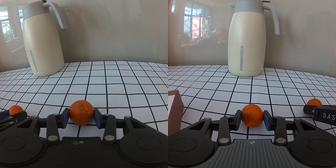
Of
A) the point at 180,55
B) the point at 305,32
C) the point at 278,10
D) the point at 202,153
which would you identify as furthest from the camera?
the point at 180,55

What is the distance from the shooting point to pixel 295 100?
0.746ft

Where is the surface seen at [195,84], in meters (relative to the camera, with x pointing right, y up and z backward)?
(-0.176, 0.000, -0.263)

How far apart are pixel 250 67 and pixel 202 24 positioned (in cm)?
33.1

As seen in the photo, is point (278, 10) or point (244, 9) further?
point (278, 10)

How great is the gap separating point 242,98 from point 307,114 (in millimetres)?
156

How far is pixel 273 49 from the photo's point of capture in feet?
1.312

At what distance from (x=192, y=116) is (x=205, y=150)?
0.149 m

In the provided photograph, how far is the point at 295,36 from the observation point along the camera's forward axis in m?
0.364

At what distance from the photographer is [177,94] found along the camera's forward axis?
0.149 m

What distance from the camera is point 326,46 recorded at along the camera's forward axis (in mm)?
361

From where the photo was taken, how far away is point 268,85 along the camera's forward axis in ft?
0.934

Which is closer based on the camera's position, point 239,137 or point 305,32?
point 239,137

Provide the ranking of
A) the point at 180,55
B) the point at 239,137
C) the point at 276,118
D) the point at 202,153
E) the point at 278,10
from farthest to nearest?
1. the point at 180,55
2. the point at 278,10
3. the point at 239,137
4. the point at 276,118
5. the point at 202,153

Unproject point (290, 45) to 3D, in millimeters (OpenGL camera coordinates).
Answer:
(173, 174, -386)

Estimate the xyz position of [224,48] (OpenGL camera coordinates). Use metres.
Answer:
(-0.125, 0.164, -0.409)

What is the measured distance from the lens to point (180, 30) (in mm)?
355

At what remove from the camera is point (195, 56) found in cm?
42.7

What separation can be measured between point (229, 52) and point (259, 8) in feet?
0.572

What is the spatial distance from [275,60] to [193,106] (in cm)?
37.2

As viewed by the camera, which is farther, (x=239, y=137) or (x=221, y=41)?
(x=221, y=41)

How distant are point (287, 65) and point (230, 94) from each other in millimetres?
317

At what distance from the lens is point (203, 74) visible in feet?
1.061
